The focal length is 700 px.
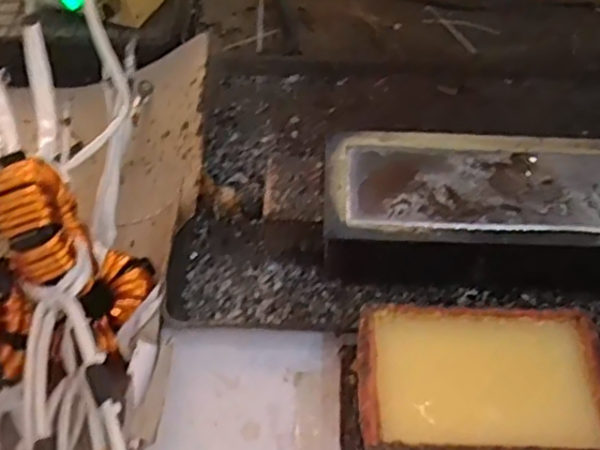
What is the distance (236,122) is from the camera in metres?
0.85

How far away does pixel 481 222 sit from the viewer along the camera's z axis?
64.5 cm

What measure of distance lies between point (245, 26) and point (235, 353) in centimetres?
52.9

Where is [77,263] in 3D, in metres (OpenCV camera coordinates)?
(-0.187, 0.032, 0.597)

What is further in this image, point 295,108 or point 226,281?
point 295,108

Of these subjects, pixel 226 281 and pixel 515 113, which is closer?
pixel 226 281

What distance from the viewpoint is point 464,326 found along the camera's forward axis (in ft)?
1.95

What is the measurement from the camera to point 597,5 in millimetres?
1037

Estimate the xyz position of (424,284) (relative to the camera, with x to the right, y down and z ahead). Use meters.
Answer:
(0.127, 0.061, 0.709)

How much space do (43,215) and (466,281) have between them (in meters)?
0.39

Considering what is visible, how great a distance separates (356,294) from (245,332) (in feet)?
0.38

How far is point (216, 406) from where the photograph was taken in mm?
618

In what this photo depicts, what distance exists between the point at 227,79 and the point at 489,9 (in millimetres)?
457

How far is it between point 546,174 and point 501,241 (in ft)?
0.36

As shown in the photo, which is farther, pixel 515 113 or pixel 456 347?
pixel 515 113

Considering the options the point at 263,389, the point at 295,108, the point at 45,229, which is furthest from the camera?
the point at 295,108

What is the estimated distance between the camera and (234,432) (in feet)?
1.99

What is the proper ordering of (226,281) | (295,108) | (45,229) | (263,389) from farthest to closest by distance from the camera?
(295,108) > (226,281) > (263,389) > (45,229)

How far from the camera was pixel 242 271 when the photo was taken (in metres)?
0.70

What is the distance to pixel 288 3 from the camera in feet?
3.40

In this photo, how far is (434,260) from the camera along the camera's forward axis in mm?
689

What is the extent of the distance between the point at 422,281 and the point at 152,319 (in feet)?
0.89

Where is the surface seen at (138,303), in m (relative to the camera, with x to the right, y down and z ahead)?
(-0.148, 0.073, 0.652)
